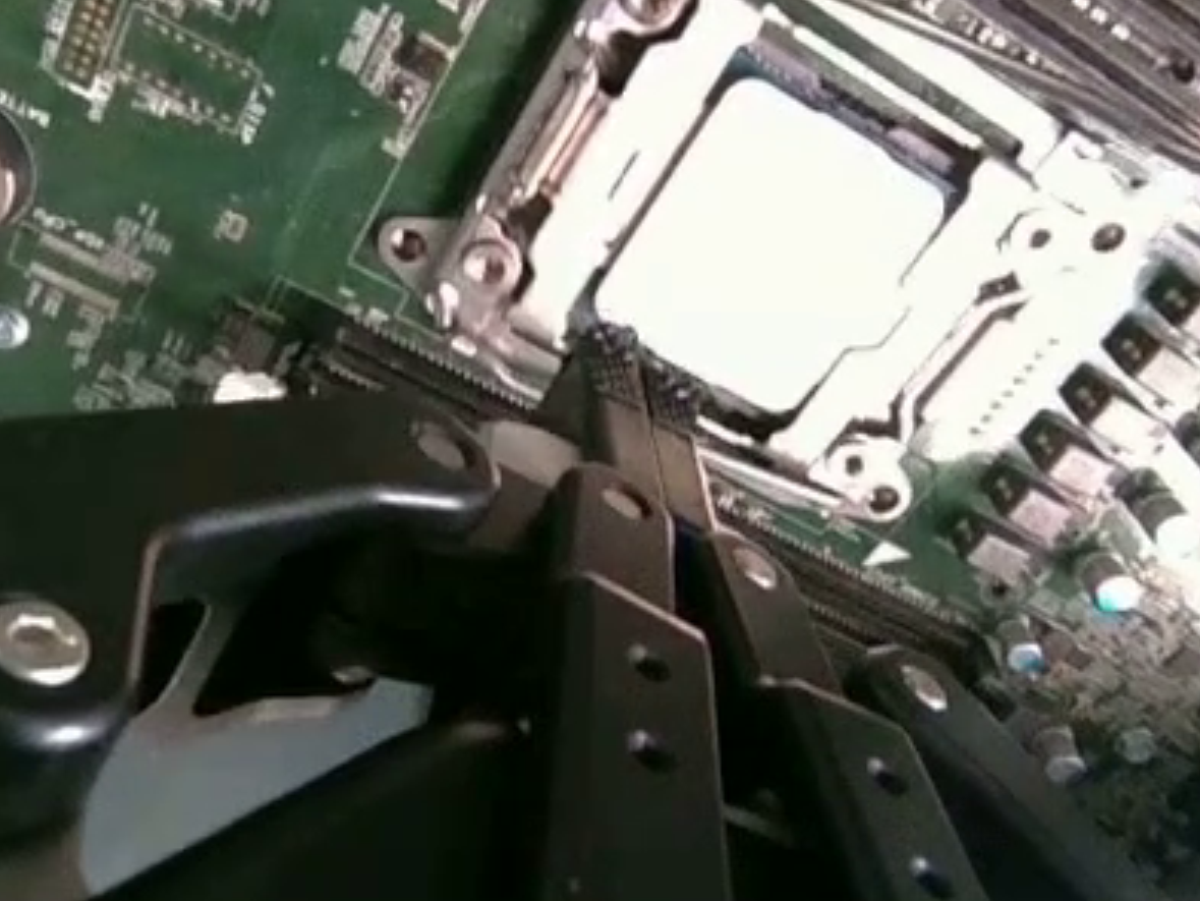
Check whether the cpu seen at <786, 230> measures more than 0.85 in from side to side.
Yes.
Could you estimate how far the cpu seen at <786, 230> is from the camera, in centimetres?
18 cm.
